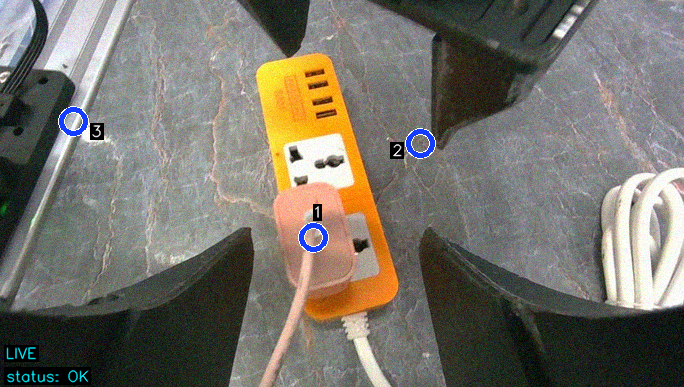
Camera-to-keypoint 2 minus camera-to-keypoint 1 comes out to 105 mm.
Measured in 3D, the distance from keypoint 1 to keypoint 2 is 134 mm.
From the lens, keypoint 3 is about 235 mm away.
